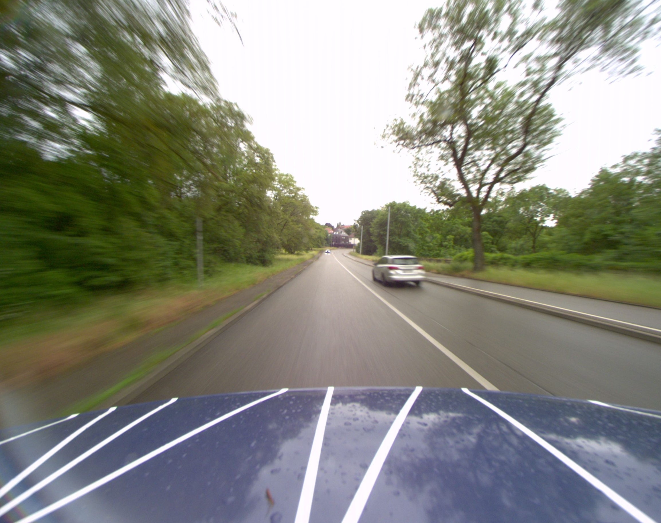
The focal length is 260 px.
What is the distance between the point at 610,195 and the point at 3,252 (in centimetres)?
4089

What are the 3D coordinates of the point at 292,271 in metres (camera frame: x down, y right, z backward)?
(0.79, -3.07, -21.23)

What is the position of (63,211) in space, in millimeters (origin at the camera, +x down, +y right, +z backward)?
(-1186, -6283, -6148)

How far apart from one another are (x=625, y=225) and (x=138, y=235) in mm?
36840

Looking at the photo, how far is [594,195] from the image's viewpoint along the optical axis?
28.9m

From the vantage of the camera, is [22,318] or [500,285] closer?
[22,318]

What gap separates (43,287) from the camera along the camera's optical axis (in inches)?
212

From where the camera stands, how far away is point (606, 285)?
8.47 meters

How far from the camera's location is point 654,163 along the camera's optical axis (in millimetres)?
29683

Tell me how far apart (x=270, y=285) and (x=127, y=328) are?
761cm

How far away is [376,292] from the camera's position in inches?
439

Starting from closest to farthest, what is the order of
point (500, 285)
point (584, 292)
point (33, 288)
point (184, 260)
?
point (33, 288) < point (584, 292) < point (184, 260) < point (500, 285)

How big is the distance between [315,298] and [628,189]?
37621 mm

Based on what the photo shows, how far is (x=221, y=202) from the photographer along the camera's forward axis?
12898 millimetres

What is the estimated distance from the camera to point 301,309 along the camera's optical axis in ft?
26.2

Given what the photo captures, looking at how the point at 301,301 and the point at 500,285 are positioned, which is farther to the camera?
the point at 500,285

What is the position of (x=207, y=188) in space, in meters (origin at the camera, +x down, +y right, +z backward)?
(-1.72, -2.93, -6.16)

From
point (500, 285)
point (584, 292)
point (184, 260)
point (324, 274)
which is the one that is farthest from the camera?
point (324, 274)

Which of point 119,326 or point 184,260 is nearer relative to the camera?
point 119,326

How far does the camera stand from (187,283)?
1039 centimetres

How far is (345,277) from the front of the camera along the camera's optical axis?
1787 cm

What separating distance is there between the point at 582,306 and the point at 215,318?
10.2m

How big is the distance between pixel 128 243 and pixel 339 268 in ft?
70.9
